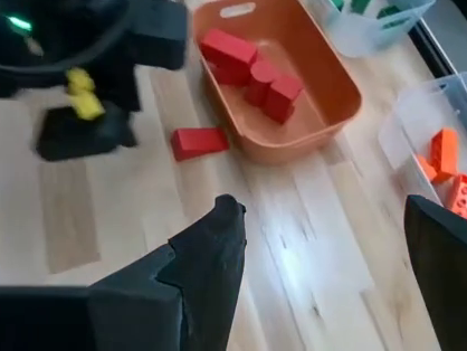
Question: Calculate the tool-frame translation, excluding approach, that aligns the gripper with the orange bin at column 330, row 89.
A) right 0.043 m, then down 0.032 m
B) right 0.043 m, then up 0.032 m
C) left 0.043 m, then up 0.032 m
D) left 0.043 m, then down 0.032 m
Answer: A

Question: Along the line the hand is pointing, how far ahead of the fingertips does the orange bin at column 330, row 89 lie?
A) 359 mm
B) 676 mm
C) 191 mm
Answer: A

